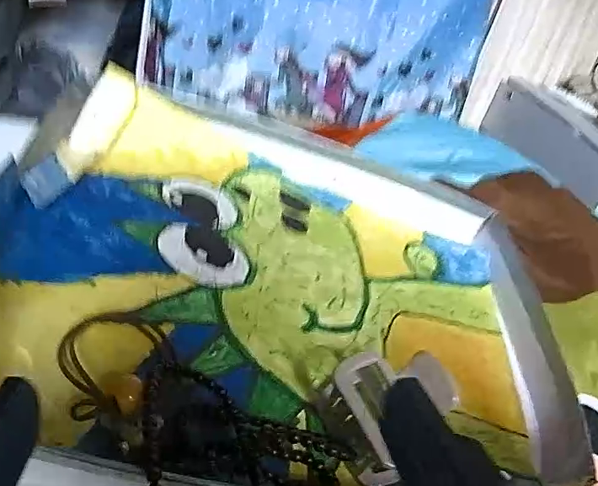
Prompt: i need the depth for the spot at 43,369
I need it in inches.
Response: 7.6

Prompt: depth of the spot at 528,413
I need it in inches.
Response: 12.4

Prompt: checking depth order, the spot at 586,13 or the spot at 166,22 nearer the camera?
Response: spot at 166,22

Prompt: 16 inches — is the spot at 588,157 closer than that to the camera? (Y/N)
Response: N.

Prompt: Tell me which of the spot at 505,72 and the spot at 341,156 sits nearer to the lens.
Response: spot at 341,156

